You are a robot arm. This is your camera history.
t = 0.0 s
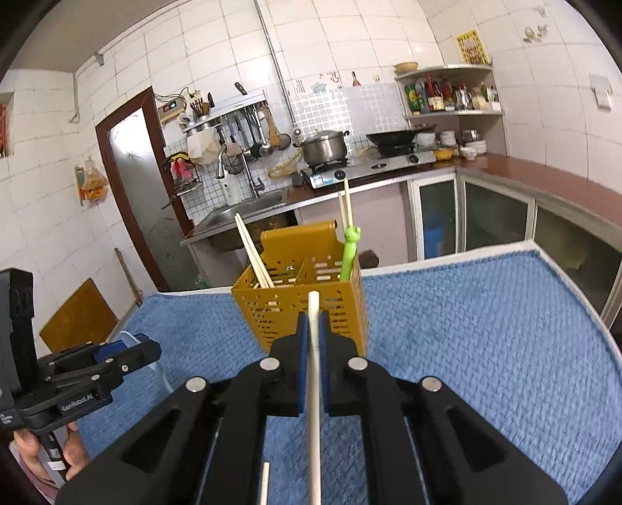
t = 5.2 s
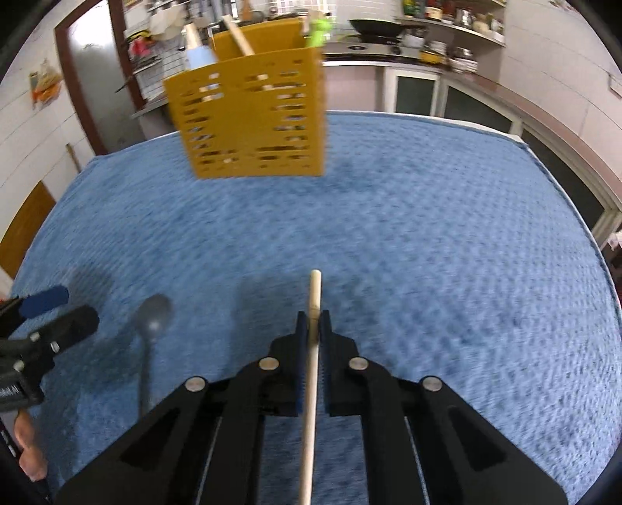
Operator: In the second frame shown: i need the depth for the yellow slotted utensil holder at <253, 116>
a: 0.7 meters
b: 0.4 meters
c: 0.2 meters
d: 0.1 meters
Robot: c
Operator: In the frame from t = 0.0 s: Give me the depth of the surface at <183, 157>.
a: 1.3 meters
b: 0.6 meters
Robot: a
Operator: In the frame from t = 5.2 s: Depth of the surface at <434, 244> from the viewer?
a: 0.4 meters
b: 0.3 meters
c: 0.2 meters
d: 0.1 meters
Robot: c
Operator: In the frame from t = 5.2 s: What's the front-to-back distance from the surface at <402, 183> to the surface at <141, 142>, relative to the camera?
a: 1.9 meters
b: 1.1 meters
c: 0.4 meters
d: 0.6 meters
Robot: b
